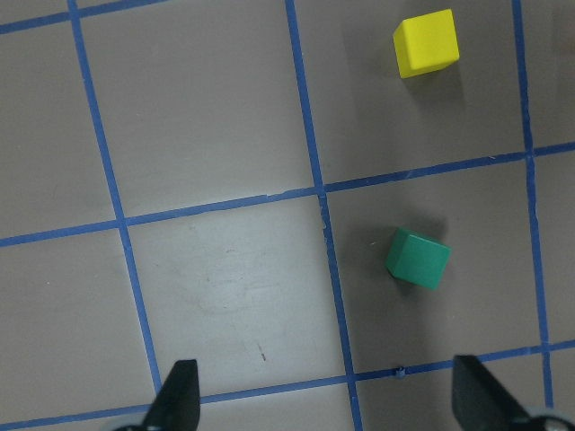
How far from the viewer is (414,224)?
0.489m

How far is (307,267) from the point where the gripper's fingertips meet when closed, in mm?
339

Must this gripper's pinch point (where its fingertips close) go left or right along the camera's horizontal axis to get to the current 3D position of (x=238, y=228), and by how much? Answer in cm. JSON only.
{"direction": "left", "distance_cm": 7.3}

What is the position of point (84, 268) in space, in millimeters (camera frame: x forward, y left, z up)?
(504, 249, -62)

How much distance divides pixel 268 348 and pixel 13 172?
1.209 feet

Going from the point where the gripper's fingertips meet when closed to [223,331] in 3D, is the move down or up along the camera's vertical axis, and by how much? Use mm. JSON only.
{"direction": "down", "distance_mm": 83}

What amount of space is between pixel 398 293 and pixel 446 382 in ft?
0.428

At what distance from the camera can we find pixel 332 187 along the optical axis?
484mm

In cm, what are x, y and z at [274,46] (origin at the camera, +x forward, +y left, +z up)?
(46.4, 1.7, 19.1)

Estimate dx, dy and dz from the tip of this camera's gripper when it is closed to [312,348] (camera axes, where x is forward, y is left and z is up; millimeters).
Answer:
(353, -15, -105)

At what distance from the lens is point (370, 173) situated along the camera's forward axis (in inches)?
18.97

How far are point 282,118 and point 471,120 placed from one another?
0.700ft

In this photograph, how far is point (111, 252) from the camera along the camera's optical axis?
501 millimetres

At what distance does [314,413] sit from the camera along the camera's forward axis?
525mm

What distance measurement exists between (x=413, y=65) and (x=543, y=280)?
0.982ft

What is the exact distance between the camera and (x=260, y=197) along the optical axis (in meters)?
0.488

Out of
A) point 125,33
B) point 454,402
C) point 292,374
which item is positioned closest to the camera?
point 454,402

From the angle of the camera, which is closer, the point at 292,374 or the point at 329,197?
the point at 329,197

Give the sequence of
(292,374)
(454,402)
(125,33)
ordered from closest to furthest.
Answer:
(454,402) < (125,33) < (292,374)

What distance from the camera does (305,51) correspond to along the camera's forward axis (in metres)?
0.464

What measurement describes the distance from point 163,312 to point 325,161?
269 mm

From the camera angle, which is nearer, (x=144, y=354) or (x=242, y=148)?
(x=242, y=148)

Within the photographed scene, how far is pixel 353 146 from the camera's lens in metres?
0.478

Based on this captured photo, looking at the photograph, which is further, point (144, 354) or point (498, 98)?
point (144, 354)

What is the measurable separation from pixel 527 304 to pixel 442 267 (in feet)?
0.453

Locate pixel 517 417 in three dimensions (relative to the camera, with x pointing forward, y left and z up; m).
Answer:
(0.109, -0.060, -0.053)

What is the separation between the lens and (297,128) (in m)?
0.476
